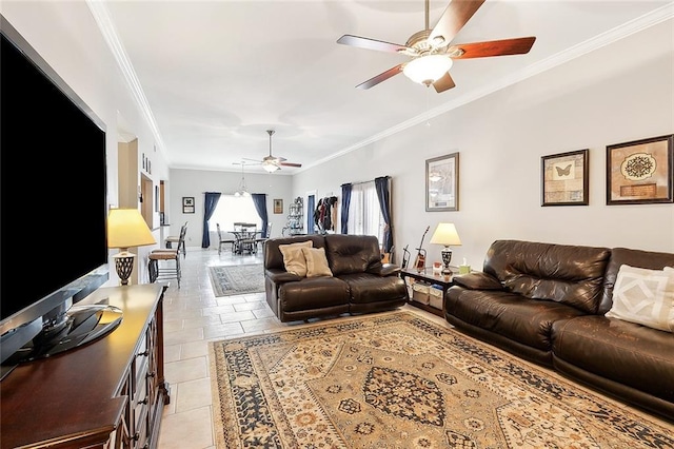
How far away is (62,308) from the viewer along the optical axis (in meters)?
1.34

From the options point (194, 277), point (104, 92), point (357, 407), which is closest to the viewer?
point (357, 407)

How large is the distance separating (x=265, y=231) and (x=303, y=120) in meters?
6.26

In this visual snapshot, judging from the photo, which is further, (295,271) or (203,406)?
(295,271)

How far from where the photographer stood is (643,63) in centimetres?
280

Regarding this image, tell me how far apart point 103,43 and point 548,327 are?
14.4 feet

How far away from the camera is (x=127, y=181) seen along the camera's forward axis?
403cm

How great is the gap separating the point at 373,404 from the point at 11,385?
1866 millimetres

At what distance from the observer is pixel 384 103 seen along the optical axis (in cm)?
472

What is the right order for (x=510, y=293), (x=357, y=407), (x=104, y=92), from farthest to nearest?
(x=510, y=293) > (x=104, y=92) > (x=357, y=407)

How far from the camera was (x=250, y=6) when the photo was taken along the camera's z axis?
8.24 feet

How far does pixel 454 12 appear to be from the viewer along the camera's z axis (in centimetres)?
188

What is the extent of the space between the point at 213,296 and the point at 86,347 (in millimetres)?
3946

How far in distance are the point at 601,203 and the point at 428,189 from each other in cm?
235

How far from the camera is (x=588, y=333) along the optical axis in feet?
7.62

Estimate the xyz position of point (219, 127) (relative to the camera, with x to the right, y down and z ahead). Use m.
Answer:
(-2.13, -1.77, 5.90)

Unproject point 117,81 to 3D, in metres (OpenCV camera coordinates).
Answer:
(-2.22, -1.44, 3.29)

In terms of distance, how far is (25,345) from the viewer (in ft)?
3.72

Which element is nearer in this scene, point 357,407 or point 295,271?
point 357,407

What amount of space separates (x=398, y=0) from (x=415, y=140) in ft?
10.3

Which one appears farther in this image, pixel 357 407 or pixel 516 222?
pixel 516 222

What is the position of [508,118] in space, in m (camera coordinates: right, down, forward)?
(2.06, -1.27, 3.91)

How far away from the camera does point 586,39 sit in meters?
3.06
